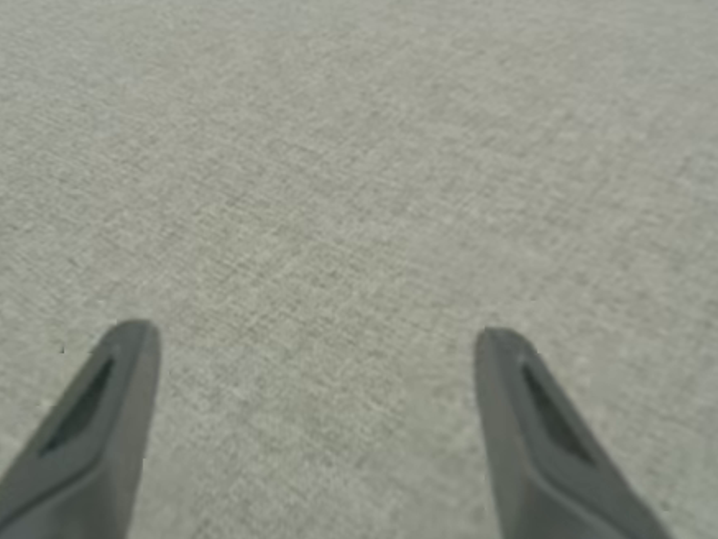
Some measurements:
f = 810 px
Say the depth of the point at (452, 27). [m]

Depth: 0.261 metres.

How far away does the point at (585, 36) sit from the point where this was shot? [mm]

It's 251 millimetres away.

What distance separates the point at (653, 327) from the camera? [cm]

Estimated at 15.0 centimetres.

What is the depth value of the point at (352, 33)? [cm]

26.4 centimetres from the camera.

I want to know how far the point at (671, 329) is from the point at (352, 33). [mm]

Around 155 millimetres, point to point.

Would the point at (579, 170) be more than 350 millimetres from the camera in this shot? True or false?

False

